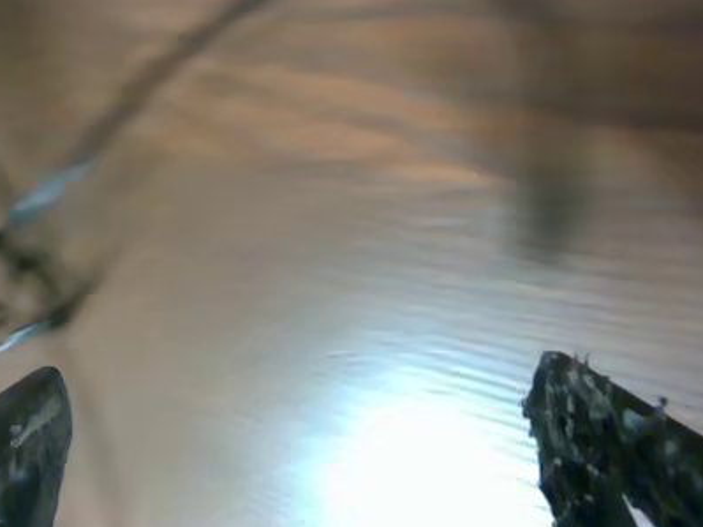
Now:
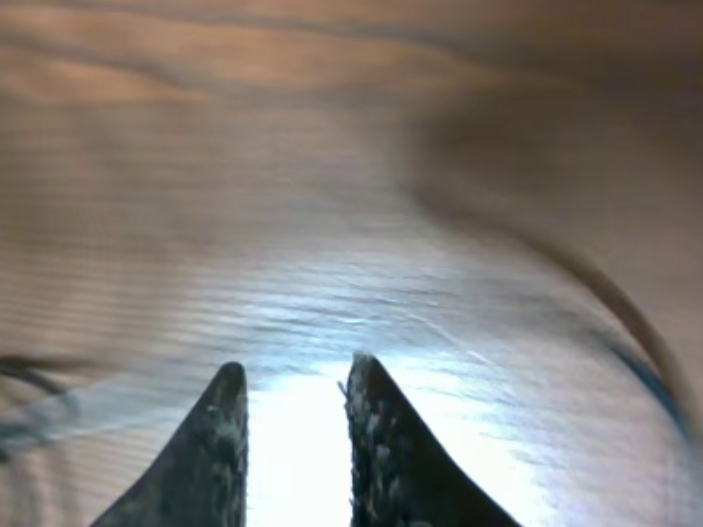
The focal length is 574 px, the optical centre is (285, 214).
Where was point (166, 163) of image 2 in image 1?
[218, 206]
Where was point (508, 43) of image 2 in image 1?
[490, 152]
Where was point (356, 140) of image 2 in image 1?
[360, 212]
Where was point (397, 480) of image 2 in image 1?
on the gripper
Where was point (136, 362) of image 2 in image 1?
[174, 359]
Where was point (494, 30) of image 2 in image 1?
[480, 140]
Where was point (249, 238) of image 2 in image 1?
[269, 277]
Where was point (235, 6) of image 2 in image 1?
[285, 91]
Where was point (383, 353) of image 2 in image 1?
[356, 393]
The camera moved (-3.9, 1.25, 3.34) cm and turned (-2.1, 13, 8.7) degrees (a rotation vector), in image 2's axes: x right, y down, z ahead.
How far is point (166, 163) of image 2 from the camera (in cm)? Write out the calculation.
Same point in image 1: (218, 206)
Lens distortion: small
With the camera's turn undone = (218, 206) rotated by (2.1, -13, -8.7) degrees = (78, 205)
Parallax in x = 78 - 166 = -88 px
Pixels from centre = 78 - 285 = -207 px
Depth = (focal length * move right - pixels from centre * move ahead) / parallax = (574 * (-3.9) - (-207) * 3.34) / (-88) = (-2238.6 - (-691.38)) / (-88) = -1547.22 / (-88) = 17.6 cm
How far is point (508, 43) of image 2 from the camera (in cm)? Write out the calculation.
Same point in image 1: (490, 152)
Lens distortion: small
With the camera's turn undone = (490, 152) rotated by (2.1, -13, -8.7) degrees = (341, 115)
Parallax in x = 341 - 508 = -167 px
Pixels from centre = 341 - 285 = 56 px
Depth = (focal length * move right - pixels from centre * move ahead) / parallax = (574 * (-3.9) - 56 * 3.34) / (-167) = (-2238.6 - 187.04) / (-167) = -2425.64 / (-167) = 14.5 cm
